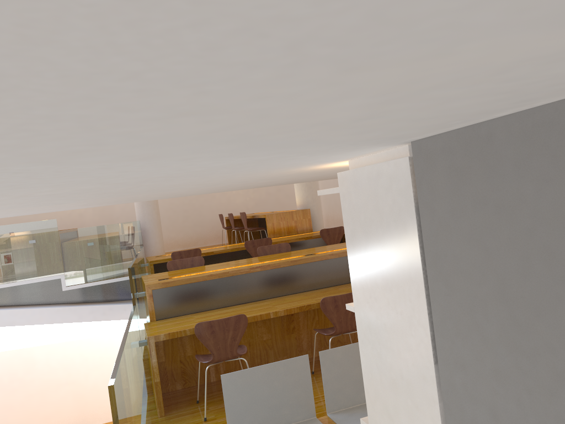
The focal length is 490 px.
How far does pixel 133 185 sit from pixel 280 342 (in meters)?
3.47

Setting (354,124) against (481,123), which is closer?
(354,124)

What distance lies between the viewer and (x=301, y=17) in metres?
0.24

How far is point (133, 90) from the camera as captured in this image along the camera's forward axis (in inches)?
12.9

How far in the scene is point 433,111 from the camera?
607mm

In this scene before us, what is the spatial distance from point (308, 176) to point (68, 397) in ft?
33.4

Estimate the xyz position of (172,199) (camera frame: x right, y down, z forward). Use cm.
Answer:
(-244, -28, 1088)

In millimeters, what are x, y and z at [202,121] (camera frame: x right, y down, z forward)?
(-77, -87, 471)

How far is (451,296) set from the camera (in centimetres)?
92

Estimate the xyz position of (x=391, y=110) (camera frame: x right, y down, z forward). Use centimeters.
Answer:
(12, -11, 55)

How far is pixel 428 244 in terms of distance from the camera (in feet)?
3.18

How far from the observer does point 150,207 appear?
29.2 ft

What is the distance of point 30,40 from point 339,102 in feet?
0.98

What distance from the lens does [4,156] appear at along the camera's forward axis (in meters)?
0.53

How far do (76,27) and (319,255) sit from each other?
447 centimetres

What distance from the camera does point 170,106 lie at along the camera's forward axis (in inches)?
15.4

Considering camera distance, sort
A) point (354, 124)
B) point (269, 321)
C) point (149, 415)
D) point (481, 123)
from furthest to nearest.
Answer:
point (269, 321), point (149, 415), point (481, 123), point (354, 124)

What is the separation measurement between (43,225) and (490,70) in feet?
23.3

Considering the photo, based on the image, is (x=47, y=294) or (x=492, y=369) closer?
(x=492, y=369)

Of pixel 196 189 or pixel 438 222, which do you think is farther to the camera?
pixel 196 189

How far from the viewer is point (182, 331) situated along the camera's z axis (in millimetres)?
3679

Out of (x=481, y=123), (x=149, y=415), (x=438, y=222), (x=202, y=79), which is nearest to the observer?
(x=202, y=79)

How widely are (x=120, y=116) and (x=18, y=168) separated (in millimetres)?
307
